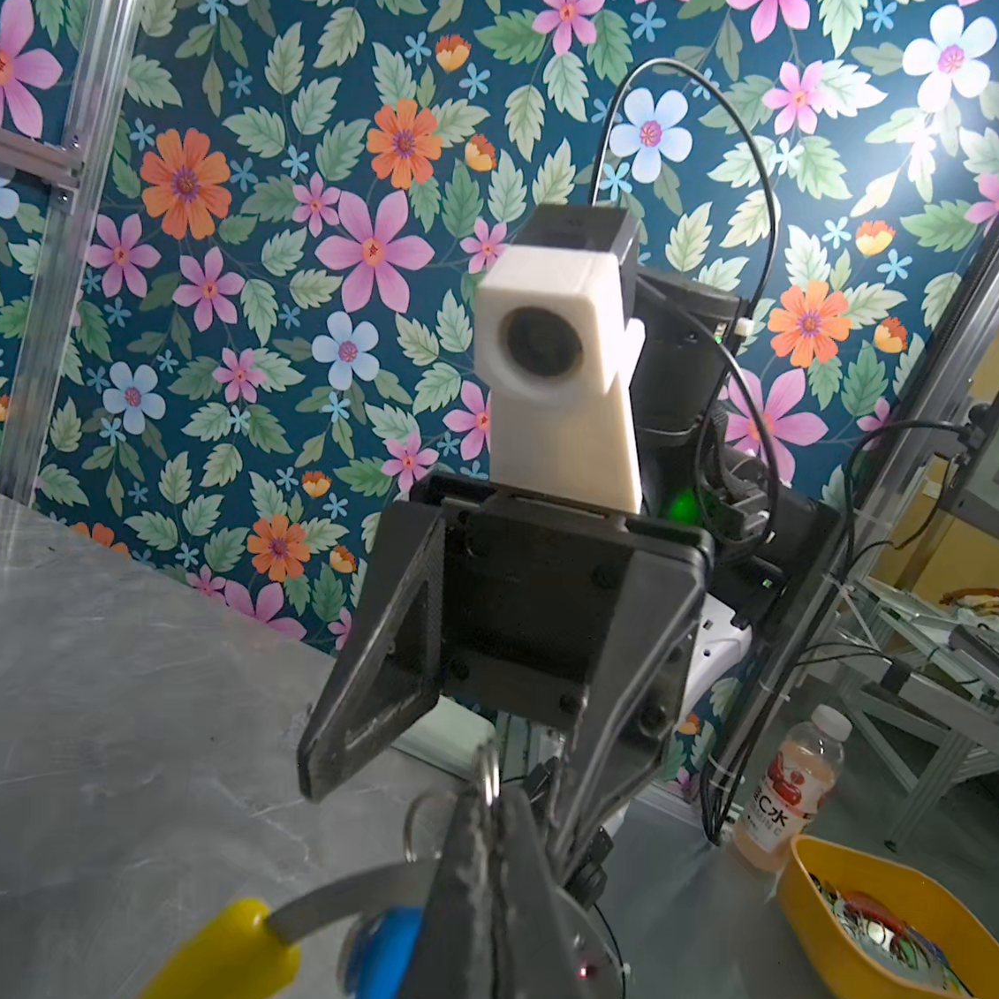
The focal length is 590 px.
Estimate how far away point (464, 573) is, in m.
0.209
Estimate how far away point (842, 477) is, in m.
0.695
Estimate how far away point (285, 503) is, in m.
0.795
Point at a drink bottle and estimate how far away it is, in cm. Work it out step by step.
Pixel: (788, 793)
Endpoints: (750, 864), (837, 712)
Size in the image = √((837 − 750)² + (864 − 712)²) = 175 px
Actual size ≈ 20.0 cm
Distance = focal length × actual size / size in the image = 590 × 20.0 / 175 = 67.4 cm
